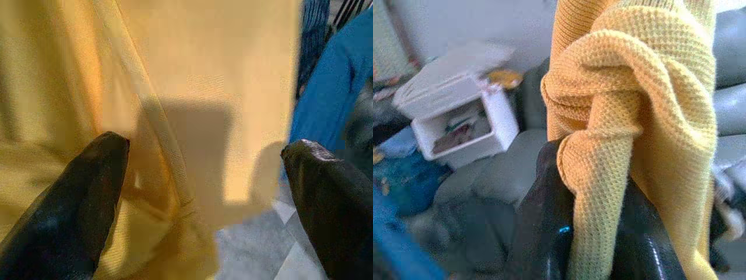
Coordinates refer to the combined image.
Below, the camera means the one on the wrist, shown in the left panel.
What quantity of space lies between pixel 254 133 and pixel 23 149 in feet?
0.318

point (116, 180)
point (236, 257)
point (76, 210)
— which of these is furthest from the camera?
point (236, 257)

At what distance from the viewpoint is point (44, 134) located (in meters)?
0.090

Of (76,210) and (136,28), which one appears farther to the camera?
(136,28)

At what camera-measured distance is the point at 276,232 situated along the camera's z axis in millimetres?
881

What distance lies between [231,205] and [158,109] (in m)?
0.056

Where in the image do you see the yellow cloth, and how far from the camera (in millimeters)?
(204,75), 100 millimeters

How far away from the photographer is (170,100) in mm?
99

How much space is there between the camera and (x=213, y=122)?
10.6 centimetres

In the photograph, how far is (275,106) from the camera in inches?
4.39

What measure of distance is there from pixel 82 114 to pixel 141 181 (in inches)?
1.49

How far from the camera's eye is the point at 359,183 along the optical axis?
0.065 m

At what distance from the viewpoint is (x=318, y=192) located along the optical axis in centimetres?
7.5

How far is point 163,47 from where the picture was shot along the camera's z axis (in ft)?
0.309

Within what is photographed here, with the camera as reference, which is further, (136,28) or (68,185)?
(136,28)

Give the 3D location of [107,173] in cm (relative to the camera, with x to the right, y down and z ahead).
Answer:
(-2.6, 1.2, 7.6)

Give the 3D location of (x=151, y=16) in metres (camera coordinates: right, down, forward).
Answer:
(-0.014, -0.045, 0.090)

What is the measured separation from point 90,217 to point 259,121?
0.083 m
